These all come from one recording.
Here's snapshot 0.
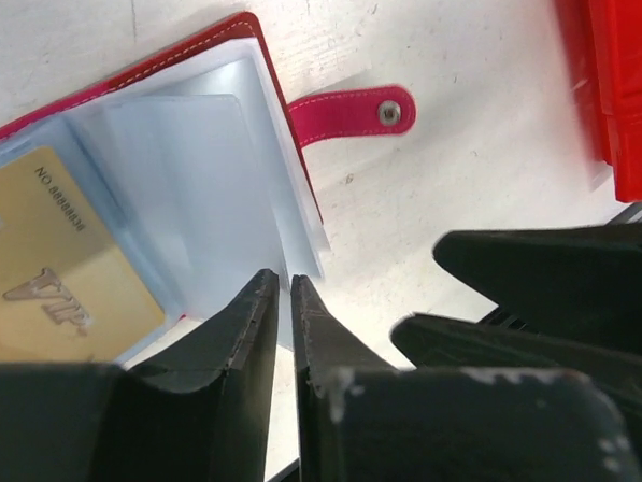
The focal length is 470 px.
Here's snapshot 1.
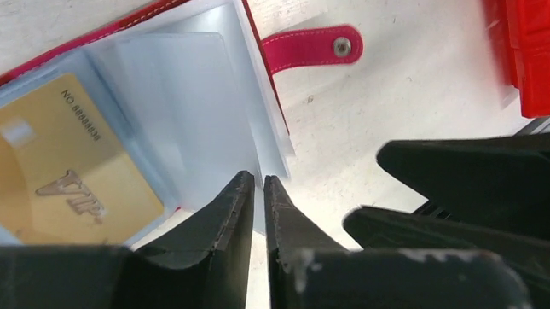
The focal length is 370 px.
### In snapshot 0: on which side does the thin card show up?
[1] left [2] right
1

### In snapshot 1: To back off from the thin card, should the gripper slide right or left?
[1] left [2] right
2

